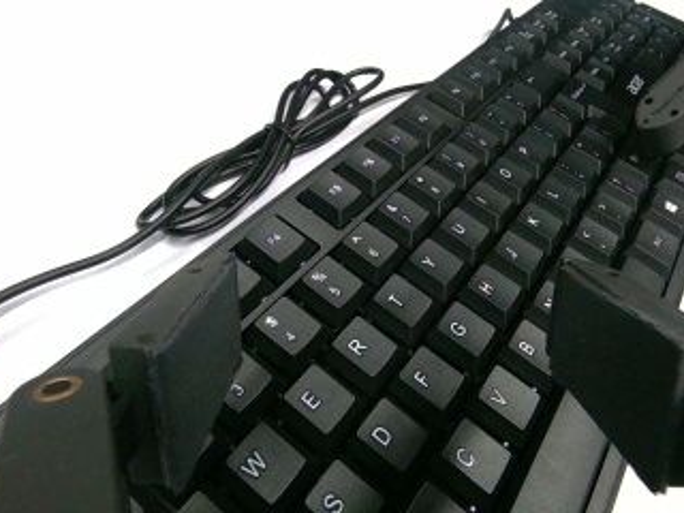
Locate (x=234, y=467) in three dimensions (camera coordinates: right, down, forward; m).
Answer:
(-0.024, 0.047, 0.103)

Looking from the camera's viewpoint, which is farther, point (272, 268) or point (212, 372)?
point (272, 268)

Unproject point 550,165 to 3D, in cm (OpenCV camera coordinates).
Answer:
(8.6, -3.8, 18.9)

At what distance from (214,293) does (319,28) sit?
226 millimetres

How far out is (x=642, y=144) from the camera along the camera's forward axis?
18.6 cm

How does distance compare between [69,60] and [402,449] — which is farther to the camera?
[69,60]

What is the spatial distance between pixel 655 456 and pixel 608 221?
0.401 feet

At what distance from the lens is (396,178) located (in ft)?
0.557

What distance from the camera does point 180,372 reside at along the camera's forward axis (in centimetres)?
6.8

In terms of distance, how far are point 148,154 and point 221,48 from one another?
87 millimetres

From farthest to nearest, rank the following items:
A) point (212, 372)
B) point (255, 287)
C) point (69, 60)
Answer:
point (69, 60)
point (255, 287)
point (212, 372)

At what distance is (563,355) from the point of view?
8.9 centimetres

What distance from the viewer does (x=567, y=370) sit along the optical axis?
0.289ft

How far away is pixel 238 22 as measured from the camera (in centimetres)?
25.8

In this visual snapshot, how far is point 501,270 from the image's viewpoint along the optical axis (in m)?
0.150

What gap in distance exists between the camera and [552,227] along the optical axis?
0.531ft

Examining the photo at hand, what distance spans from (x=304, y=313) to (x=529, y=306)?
7.0 centimetres

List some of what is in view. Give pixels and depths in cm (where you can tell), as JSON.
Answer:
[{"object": "letter keys", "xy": [372, 353], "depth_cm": 12.4}, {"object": "cable", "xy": [268, 150]}, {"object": "keyboard", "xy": [501, 174], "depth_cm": 17.5}]
